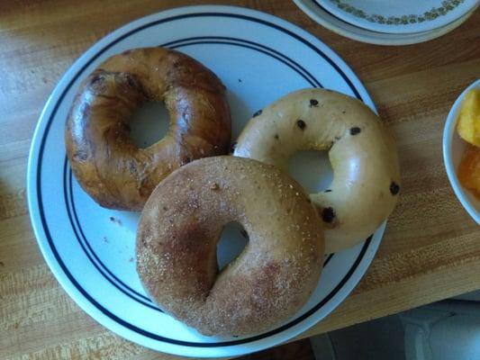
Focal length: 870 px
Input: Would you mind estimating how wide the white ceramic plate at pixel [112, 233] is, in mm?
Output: 258 millimeters.
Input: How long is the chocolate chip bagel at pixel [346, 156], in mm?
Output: 107 millimeters.
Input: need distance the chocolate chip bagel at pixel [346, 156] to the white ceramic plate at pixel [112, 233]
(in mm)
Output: 176 millimeters.
